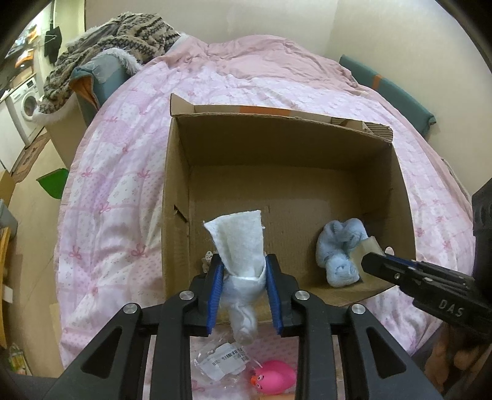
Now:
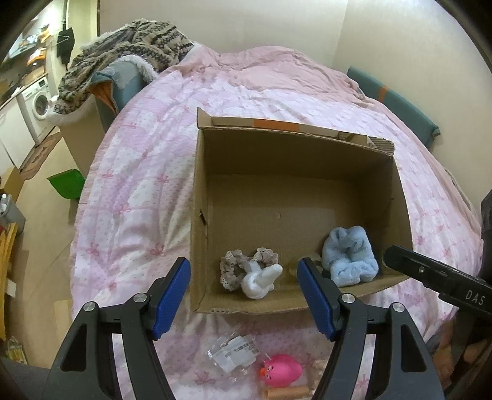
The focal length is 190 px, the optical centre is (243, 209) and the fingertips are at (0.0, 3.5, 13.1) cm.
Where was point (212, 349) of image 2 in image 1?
[198, 357]
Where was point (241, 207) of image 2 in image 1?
[226, 201]
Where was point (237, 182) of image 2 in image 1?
[221, 174]
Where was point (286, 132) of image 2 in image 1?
[272, 116]
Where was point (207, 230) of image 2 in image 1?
[188, 229]
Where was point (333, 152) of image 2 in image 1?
[326, 138]
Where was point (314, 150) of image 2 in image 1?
[306, 136]
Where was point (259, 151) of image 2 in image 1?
[242, 139]
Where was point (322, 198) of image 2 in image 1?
[316, 188]
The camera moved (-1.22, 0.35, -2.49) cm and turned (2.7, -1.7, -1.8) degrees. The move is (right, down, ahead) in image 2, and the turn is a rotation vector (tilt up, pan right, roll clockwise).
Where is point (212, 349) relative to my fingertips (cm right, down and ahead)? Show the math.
In image 1: (198, 357)
Lens distortion: too large to triangulate
Depth by eye ≈ 18.0 cm
Right of the camera ≈ -3.8 cm
Down from the camera ≈ 16.9 cm
From the fingertips = (right, down, depth) - fingertips = (-3.8, 16.9, 18.0) - (0.0, 3.5, 13.1) = (-3.8, 13.4, 4.9) cm
Between the fingers? no
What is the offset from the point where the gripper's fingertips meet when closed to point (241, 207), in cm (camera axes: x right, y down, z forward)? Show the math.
In image 1: (226, 201)
Lens distortion: small
Without the rotation = (226, 201) rotated by (-2.7, 1.7, 1.8) degrees = (232, 210)
Shift in x = 232 - 241 = -9 px, too small to triangulate
Depth by eye ≈ 27.5 cm
Right of the camera = (x - centre x) · depth / focal length = (241 - 243) · 27.5 / 190 = -0.3 cm
Down from the camera = (y - centre y) · depth / focal length = (207 - 209) · 27.5 / 190 = -0.3 cm
From the fingertips = (right, down, depth) - fingertips = (-0.3, -0.3, 27.5) - (0.0, 3.5, 13.1) = (-0.3, -3.8, 14.4) cm
Between the fingers? no
